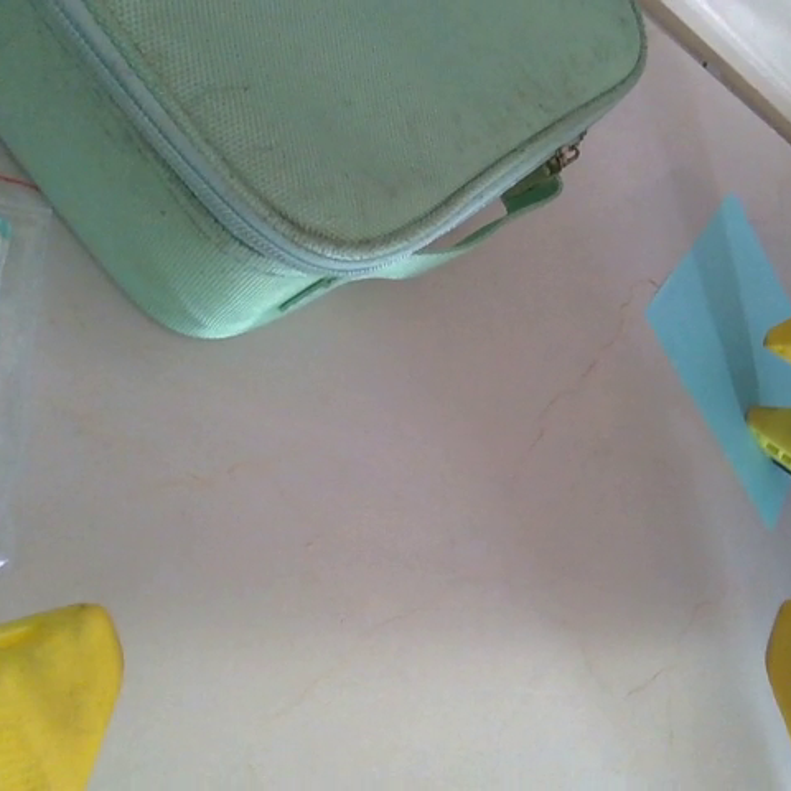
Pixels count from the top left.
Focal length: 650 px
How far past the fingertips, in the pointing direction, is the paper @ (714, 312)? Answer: Roughly 39.0 centimetres.
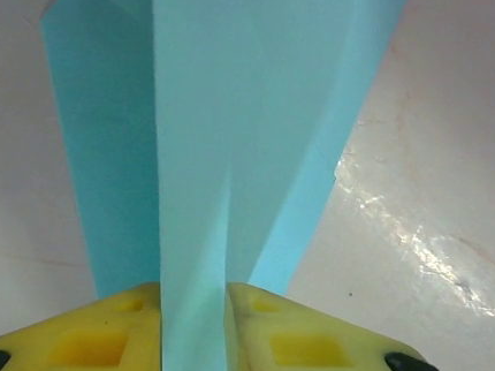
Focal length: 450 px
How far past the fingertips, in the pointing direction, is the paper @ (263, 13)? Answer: Roughly 8.1 centimetres.
